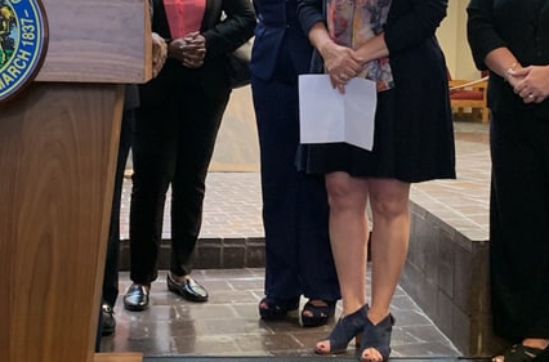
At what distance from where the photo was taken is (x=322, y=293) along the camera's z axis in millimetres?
3444

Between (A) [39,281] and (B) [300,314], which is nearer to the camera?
(A) [39,281]

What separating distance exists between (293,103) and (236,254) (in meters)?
1.23

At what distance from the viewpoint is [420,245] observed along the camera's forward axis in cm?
377

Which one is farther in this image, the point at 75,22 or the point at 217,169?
the point at 217,169

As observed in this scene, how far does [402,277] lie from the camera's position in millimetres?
4064

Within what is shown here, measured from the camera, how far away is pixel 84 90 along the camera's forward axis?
1.93 metres

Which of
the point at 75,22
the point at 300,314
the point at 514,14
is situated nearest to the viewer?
the point at 75,22

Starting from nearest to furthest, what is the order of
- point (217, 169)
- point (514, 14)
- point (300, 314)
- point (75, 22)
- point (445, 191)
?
point (75, 22)
point (514, 14)
point (300, 314)
point (445, 191)
point (217, 169)

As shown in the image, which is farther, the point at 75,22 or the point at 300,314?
the point at 300,314

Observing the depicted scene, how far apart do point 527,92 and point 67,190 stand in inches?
54.0

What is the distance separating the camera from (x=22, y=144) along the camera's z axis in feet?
6.36

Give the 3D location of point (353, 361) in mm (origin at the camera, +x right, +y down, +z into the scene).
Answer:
(249, 563, 3029)

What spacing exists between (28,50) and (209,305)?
202cm

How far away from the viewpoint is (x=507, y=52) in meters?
2.79

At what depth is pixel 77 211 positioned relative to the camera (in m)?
1.97

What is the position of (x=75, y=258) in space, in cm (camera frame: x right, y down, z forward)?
(-40, 16, 199)

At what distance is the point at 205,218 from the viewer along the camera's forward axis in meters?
4.91

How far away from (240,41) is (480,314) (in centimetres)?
129

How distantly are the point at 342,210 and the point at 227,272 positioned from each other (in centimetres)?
132

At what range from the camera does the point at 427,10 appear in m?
2.84

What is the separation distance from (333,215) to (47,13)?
1.50 meters

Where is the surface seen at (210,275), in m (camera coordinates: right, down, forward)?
(-0.28, 0.41, 4.24)
